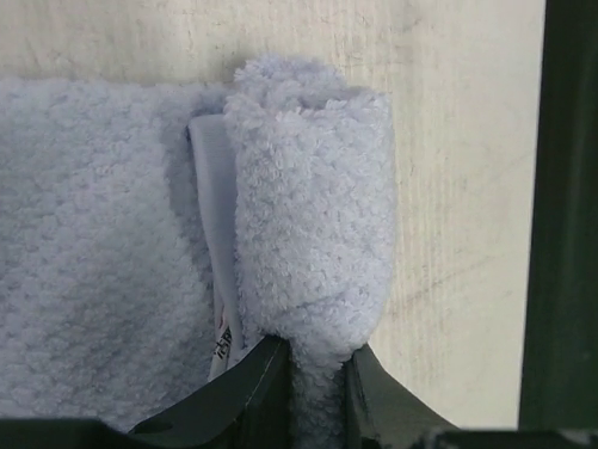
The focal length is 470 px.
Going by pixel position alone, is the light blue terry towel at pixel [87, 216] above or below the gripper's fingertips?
In the shot, the light blue terry towel at pixel [87, 216] is above the gripper's fingertips.
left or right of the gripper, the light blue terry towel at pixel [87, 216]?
From what I can see, left.
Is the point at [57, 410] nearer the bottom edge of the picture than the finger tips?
Yes.
